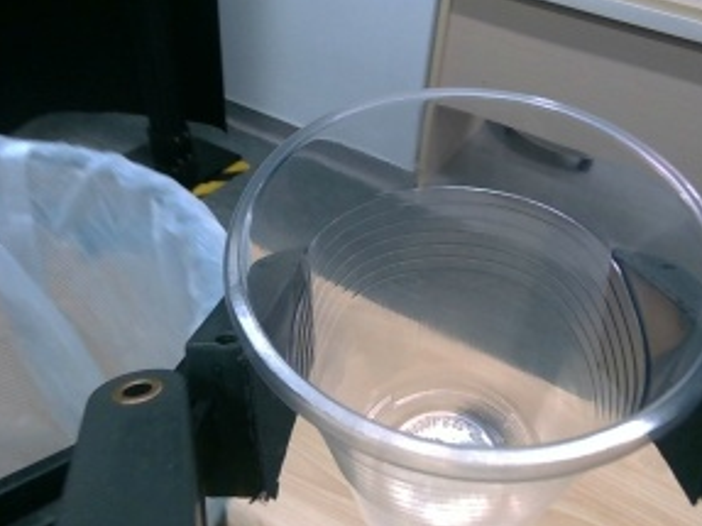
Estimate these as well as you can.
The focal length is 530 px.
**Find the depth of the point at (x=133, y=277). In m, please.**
The point at (x=133, y=277) sits about 0.289 meters away.

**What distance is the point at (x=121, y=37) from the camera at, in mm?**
It's 1824 millimeters away.

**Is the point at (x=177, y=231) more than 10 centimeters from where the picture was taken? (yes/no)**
yes

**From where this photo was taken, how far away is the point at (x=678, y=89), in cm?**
About 116.2 centimeters from the camera.

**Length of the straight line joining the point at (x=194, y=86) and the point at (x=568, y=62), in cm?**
My estimate is 110.6 centimeters.

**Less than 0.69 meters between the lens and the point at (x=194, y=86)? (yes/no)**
no

